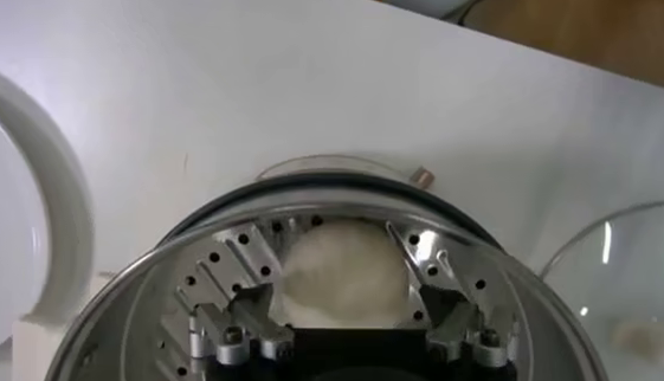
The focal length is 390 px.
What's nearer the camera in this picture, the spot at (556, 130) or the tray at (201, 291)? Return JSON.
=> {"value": "tray at (201, 291)"}
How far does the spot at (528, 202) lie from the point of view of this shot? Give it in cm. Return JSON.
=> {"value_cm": 39.2}
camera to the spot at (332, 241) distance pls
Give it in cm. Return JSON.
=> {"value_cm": 21.8}
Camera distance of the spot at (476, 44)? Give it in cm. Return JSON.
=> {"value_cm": 36.2}
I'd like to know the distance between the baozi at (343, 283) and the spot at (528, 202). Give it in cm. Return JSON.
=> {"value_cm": 26.3}
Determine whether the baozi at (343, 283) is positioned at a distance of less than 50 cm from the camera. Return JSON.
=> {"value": true}
